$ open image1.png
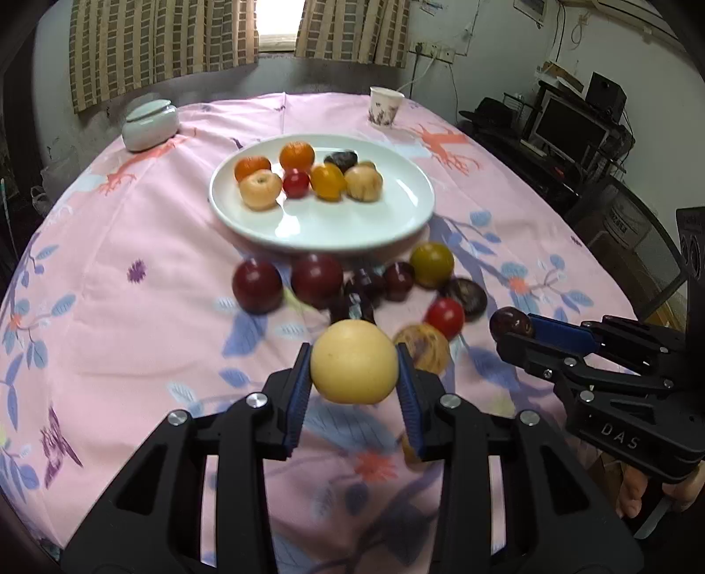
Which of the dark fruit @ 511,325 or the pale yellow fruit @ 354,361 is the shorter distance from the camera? The pale yellow fruit.
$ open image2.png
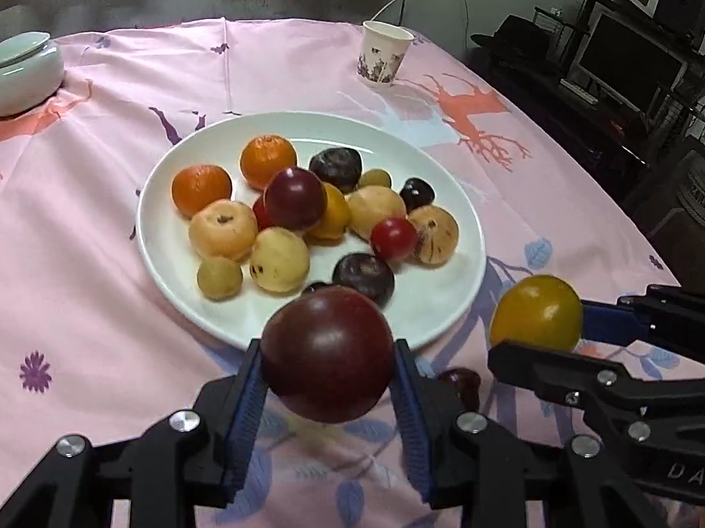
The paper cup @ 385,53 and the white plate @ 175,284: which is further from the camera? The paper cup.
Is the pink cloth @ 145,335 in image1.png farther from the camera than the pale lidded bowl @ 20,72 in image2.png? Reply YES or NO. NO.
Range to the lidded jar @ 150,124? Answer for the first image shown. About 36.0 centimeters.
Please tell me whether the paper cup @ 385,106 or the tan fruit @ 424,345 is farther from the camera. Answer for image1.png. The paper cup.
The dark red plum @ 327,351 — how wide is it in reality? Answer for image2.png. About 3.8 centimeters.
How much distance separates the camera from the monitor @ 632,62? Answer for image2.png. About 99.6 centimeters.
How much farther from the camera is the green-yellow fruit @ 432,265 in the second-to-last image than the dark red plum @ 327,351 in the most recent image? 12.2 centimeters.
